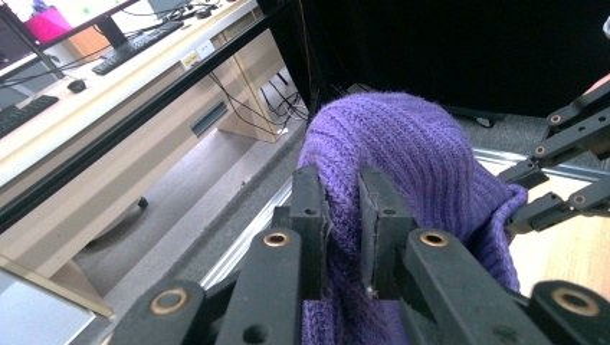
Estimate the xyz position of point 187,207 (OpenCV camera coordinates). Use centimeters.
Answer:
(-61.3, 18.2, 162.4)

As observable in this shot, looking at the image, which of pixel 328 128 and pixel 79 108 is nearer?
pixel 328 128

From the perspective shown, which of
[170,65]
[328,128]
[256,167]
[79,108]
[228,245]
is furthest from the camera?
[256,167]

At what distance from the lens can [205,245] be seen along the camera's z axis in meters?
1.408

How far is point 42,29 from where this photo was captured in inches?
47.80

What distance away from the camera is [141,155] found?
1260mm

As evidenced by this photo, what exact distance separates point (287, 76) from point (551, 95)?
1519 millimetres

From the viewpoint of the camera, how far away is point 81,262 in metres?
1.600

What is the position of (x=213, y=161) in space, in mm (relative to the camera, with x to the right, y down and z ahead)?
(-538, -65, 1834)

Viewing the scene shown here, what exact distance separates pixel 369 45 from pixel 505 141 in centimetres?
72.8

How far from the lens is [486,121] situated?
1388 millimetres

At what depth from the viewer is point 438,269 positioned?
0.060 m

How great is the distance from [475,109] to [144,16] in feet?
5.469

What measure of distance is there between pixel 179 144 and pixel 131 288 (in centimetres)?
67.0

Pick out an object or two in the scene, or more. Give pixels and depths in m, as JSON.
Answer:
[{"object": "knit", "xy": [403, 151], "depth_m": 0.127}, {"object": "desk", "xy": [108, 94], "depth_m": 1.104}]

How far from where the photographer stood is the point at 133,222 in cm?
168.8

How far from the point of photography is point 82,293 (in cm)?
125.8

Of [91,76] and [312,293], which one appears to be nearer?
[312,293]
